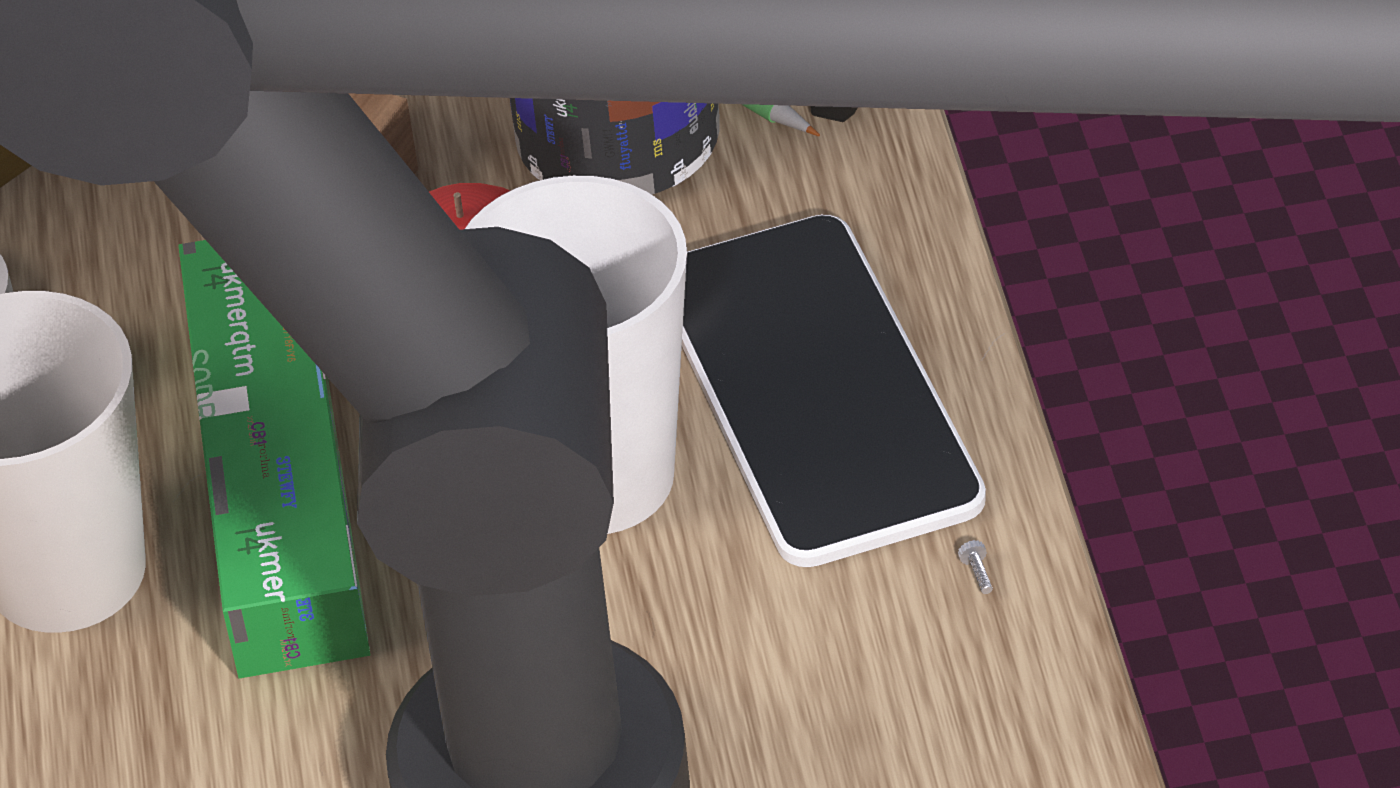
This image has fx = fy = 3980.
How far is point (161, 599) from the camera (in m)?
1.38
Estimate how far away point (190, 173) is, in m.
1.06
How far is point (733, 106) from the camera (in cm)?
153.6
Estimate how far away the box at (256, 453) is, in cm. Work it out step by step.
True size ≈ 4.6 cm
Endpoints: (205, 461), (337, 441)
Apparent size = √((337 − 205)² + (461 − 441)²) = 134 px
Depth = focal length × true size ÷ apparent size = 3980 × 4.6 ÷ 134 = 136.6 cm
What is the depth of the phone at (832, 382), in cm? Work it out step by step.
True size ≈ 7.8 cm
Endpoints: (723, 434), (911, 346)
Apparent size = √((911 − 723)² + (434 − 346)²) = 208 px
Depth = focal length × true size ÷ apparent size = 3980 × 7.8 ÷ 208 = 149.2 cm
